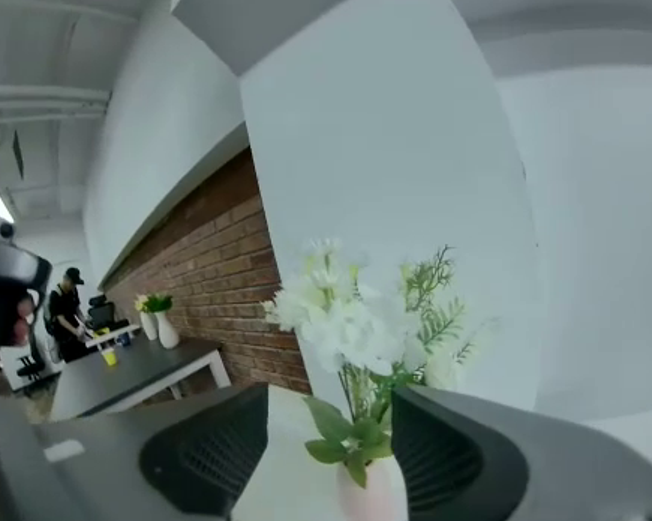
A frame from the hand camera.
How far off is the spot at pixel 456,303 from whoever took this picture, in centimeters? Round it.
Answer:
~27 cm.
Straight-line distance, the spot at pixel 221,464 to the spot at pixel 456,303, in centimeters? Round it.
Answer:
~30 cm.
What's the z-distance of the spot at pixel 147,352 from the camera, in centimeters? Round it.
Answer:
~103 cm.
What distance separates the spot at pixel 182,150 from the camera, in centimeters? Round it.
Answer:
~66 cm.
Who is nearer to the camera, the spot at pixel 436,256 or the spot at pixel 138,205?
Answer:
The spot at pixel 436,256.
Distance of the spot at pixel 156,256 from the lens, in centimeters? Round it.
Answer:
~127 cm.
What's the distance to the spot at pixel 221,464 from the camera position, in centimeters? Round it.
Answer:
~6 cm.
